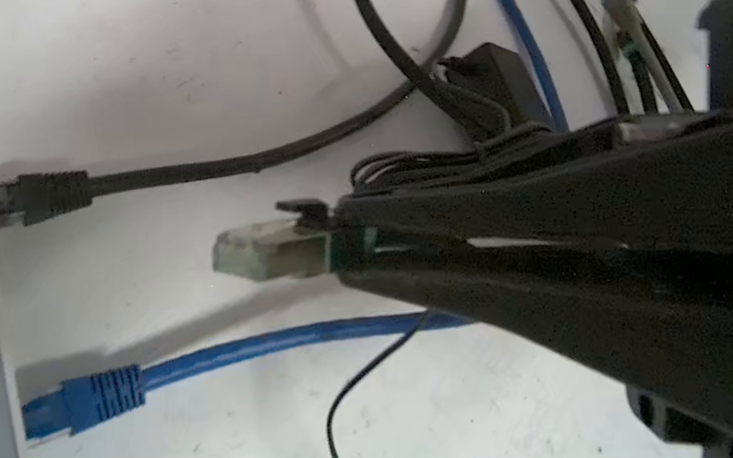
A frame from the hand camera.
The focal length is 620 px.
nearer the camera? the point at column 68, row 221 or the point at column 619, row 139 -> point at column 619, row 139
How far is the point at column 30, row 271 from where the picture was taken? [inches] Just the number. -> 7.0
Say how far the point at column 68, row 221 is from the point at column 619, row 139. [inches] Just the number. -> 6.2
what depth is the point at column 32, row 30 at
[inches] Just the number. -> 8.1
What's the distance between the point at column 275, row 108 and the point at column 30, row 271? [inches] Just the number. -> 4.7
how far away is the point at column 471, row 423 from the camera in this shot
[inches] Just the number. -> 10.0
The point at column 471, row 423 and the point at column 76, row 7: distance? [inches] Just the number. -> 8.3
